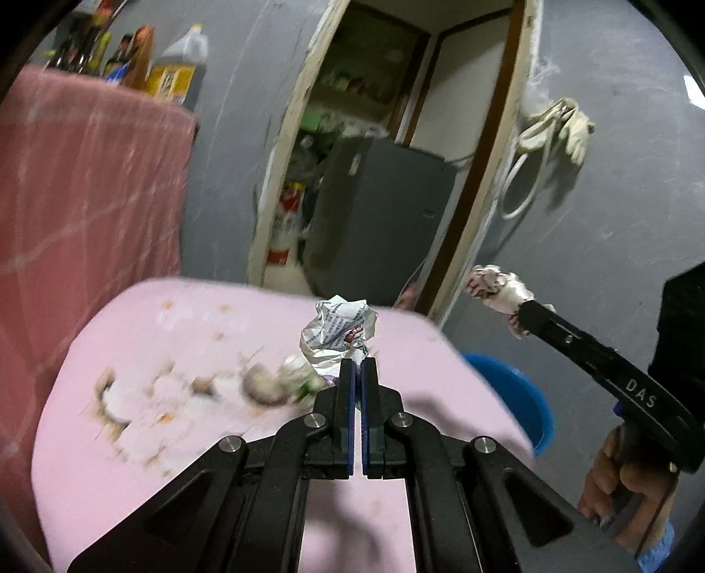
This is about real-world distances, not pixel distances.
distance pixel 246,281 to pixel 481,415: 69.0 centimeters
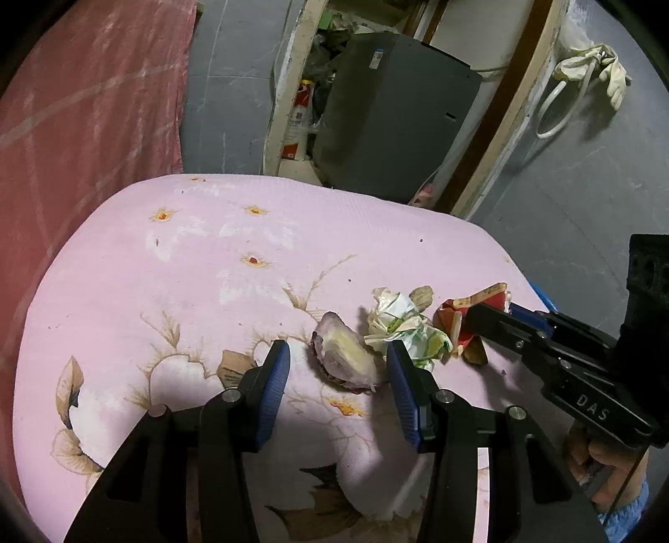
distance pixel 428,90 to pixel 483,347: 107.8 centimeters
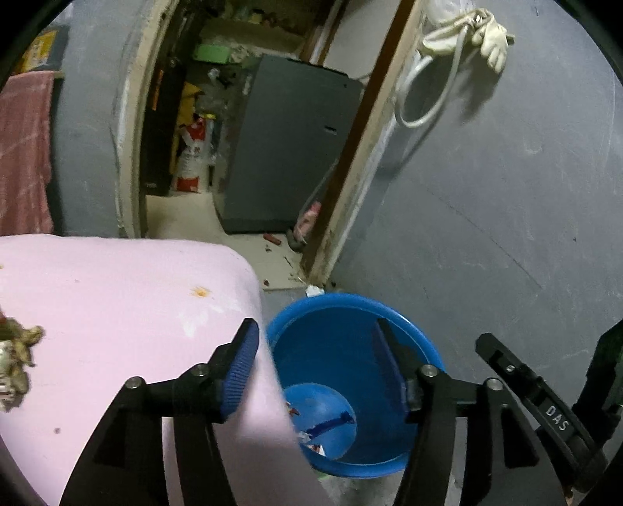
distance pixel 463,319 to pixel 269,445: 61.9 centimeters
